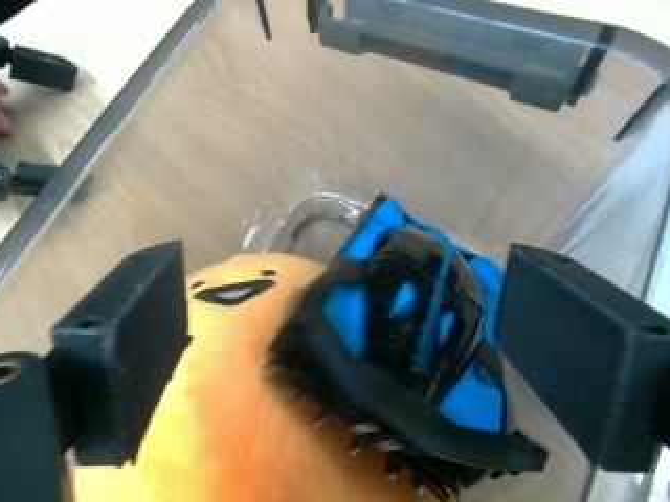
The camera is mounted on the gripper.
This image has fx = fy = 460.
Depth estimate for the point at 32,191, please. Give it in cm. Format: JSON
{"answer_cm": 25.4}

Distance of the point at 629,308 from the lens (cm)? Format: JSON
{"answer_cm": 7.4}

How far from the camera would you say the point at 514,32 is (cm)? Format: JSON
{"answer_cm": 14.1}

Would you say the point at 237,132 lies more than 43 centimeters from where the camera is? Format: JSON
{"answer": false}

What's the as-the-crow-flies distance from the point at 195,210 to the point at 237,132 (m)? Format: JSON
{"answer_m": 0.060}

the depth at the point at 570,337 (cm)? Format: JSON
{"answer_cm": 8.0}

